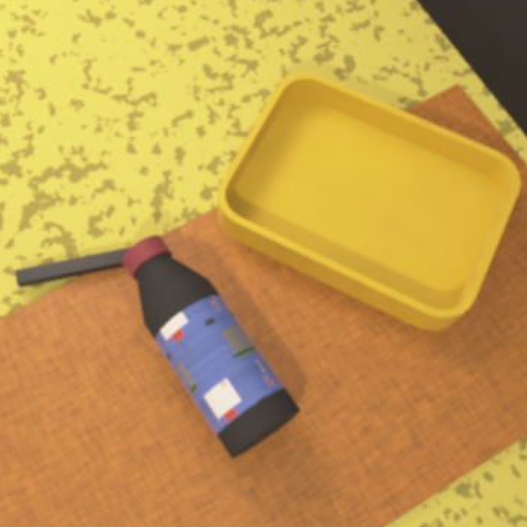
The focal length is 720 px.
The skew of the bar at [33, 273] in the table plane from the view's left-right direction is 14°.
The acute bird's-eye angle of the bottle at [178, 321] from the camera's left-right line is 55°.
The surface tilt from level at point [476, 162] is 89°.
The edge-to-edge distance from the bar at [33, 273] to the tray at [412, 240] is 0.05 m.
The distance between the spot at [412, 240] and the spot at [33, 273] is 0.26 m.
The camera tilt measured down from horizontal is 68°.
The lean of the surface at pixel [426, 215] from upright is 90°.
